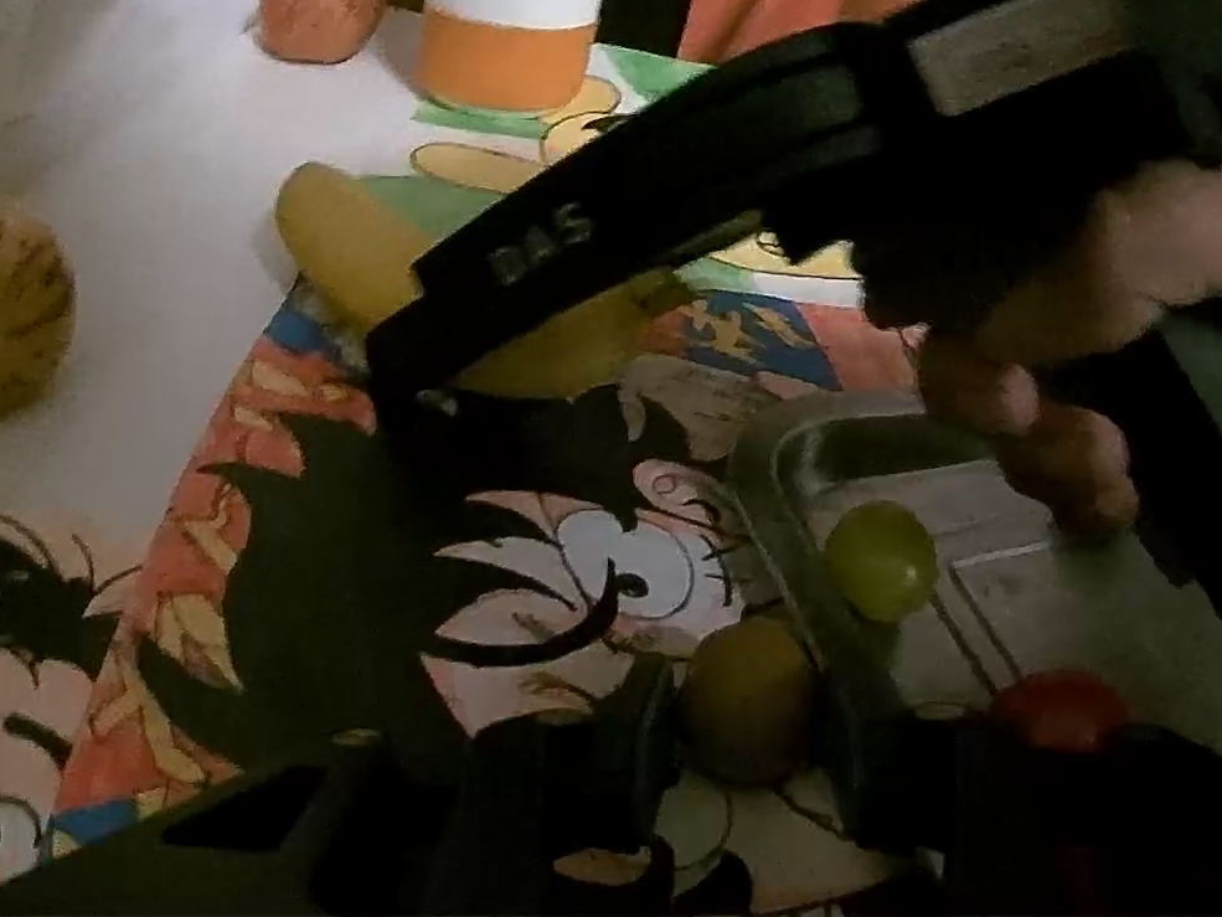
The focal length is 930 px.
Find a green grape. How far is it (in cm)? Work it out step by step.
Pixel: (881, 559)
Opposite edges: (846, 511), (920, 609)
Apparent span = √((920 - 846)² + (609 - 511)²) = 123 px
True span ≈ 2.7 cm
Distance = focal length × true span / apparent span = 930 × 2.7 / 123 = 20.4 cm
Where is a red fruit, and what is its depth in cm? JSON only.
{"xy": [1061, 707], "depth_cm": 16.7}
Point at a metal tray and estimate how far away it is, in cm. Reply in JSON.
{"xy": [800, 441], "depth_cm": 23.3}
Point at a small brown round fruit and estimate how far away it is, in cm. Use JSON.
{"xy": [747, 689], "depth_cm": 14.6}
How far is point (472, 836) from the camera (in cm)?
7.4
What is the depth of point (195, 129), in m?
0.300
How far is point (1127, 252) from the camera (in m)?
0.131
